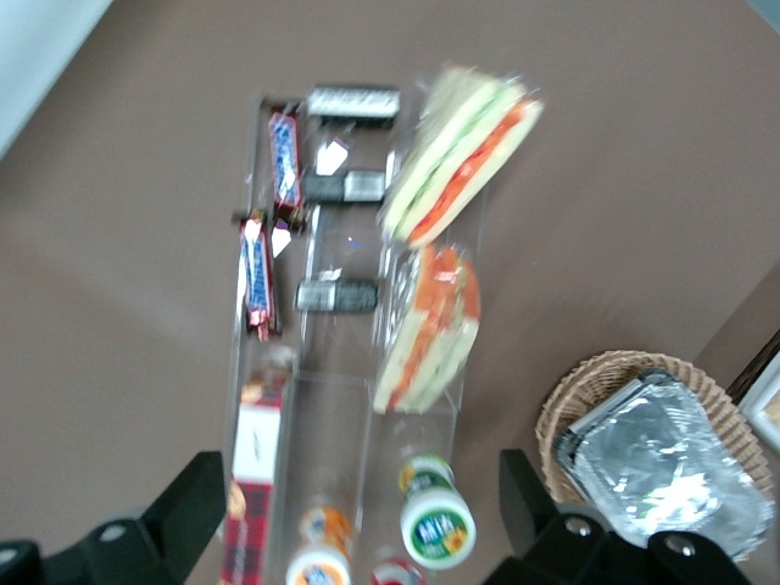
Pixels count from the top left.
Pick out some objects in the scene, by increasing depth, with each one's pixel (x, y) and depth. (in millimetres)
- wrapped sandwich: [473, 122], 321 mm
- wrapped sandwich: [436, 330], 322 mm
- white bottle green lid: [438, 527], 354 mm
- orange white bottle: [323, 557], 421 mm
- blue red candy bar: [283, 121], 503 mm
- blue red candy bar: [256, 258], 510 mm
- silver plastic package: [650, 457], 516 mm
- wicker basket: [592, 382], 546 mm
- clear plastic tray: [334, 449], 573 mm

